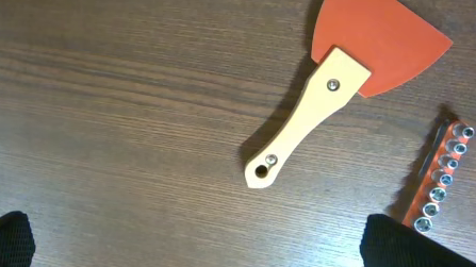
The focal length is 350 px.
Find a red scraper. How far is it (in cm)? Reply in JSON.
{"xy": [378, 45], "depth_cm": 26.2}
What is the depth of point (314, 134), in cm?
28.8
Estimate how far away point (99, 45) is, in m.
0.311
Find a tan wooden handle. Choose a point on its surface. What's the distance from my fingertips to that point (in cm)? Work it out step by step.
Where the fingertips would meet: pixel (193, 230), depth ≈ 9.5 cm
Tan wooden handle: pixel (340, 76), depth ≈ 26.6 cm
Ahead = object depth − fingertip depth = 26.6 − 9.5 = 17.1 cm
Right of the fingertips ≈ 11.3 cm
Down from the fingertips ≈ -5.6 cm
Straight-line distance = √(ahead² + right² + down²) = √(17.1² + 11.3² + (-5.6)²) = 21.2 cm
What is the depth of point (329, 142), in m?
0.287
